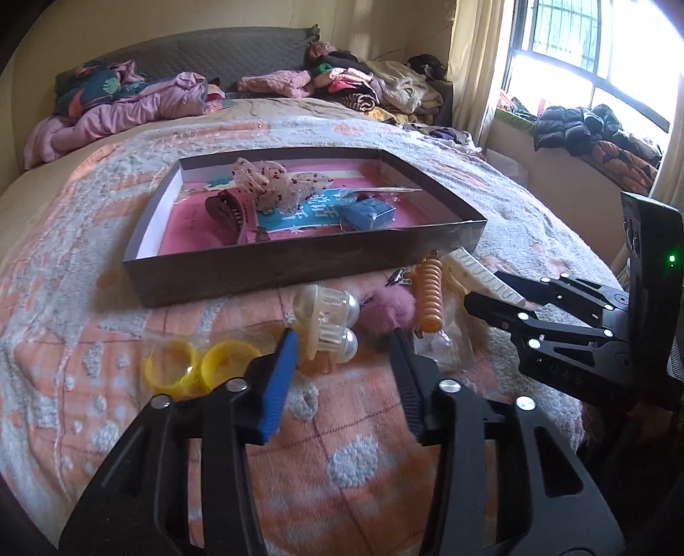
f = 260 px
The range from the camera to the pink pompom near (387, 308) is 15 cm.
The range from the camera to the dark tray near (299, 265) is 17 cm.
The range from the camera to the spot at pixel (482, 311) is 16 cm.
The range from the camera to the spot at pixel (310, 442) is 11 cm.
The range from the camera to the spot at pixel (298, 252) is 16 cm.
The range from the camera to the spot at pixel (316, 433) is 11 cm.
